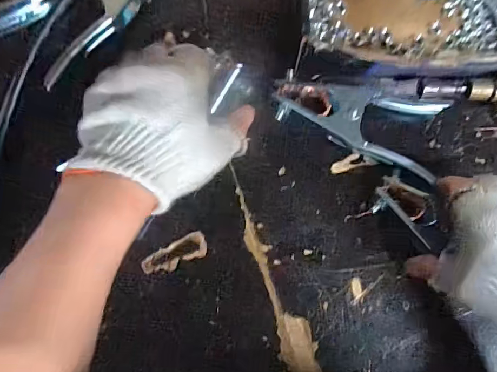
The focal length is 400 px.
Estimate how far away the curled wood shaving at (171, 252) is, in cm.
35.7
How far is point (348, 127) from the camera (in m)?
0.35
